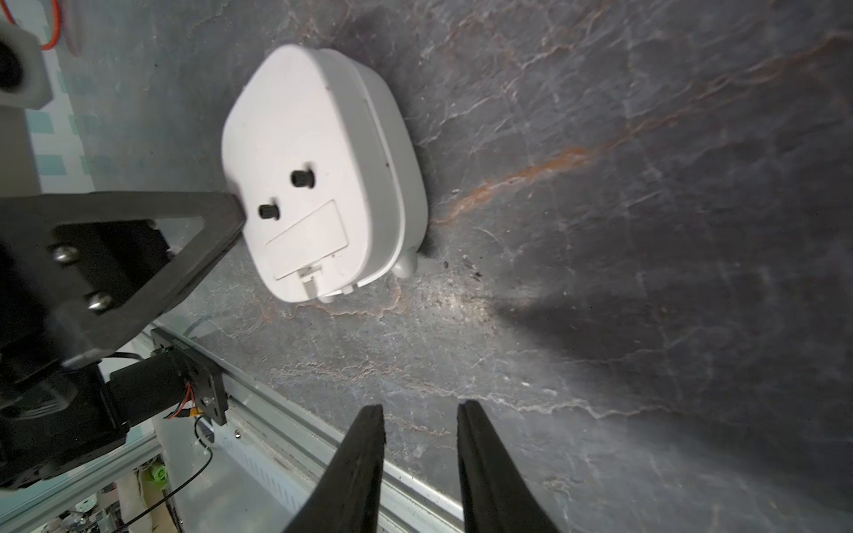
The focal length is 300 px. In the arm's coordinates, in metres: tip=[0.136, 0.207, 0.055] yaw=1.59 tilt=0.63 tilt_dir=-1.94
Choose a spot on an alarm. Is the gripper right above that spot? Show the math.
Alarm: at (323, 176)
Going straight down, the gripper lands at: (484, 355)
Error right in the image ~ -0.054 m
Error up in the image ~ 0.073 m
Image right, in the arm's axes = (cos(yaw), sin(yaw)) = (cos(1.59), sin(1.59)) = (-0.019, 1.000)
Image up, in the arm's axes = (-sin(yaw), cos(yaw)) = (-1.000, -0.019)
Move = error right * image right + error up * image up = -0.054 * (-0.019, 1.000) + 0.073 * (-1.000, -0.019) = (-0.072, -0.055) m
Goal = tip + move = (0.136, 0.207) + (-0.072, -0.055) = (0.064, 0.152) m
Distance to move = sqrt((-0.072)**2 + (-0.055)**2) = 0.091 m
Lined up (within 0.02 m)? 0.091 >= 0.02, so no
